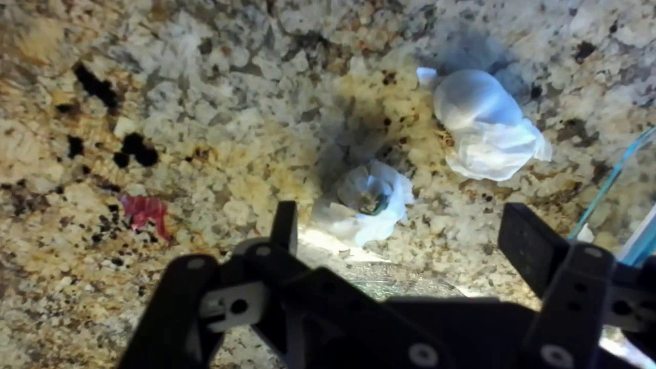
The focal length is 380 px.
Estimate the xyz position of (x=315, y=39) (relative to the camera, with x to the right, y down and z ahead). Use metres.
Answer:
(-0.008, -0.077, 0.197)

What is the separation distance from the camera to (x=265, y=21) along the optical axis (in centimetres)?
19.5

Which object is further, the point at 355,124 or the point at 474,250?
the point at 474,250

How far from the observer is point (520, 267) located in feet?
0.47

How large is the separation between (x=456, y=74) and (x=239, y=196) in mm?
144

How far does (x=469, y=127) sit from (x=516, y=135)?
0.02m

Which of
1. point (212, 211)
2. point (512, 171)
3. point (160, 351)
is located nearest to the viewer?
point (160, 351)

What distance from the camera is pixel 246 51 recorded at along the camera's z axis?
20.1cm

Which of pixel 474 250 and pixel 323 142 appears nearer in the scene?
pixel 323 142

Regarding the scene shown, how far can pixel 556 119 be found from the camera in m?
0.21

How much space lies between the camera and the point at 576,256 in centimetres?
11.3

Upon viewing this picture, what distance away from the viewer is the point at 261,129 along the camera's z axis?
0.715 ft

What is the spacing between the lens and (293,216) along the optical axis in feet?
0.46

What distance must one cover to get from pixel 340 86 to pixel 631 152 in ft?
0.55

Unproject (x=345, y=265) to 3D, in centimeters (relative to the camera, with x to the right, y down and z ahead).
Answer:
(1.0, 5.3, 25.1)

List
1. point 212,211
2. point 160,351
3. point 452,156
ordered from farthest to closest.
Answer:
point 212,211 → point 452,156 → point 160,351

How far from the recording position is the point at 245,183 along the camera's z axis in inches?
9.12

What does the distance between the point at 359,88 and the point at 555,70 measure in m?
0.10

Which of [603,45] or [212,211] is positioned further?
[212,211]

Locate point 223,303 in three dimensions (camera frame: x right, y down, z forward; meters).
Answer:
(-0.032, 0.035, 0.112)

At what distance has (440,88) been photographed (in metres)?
0.19
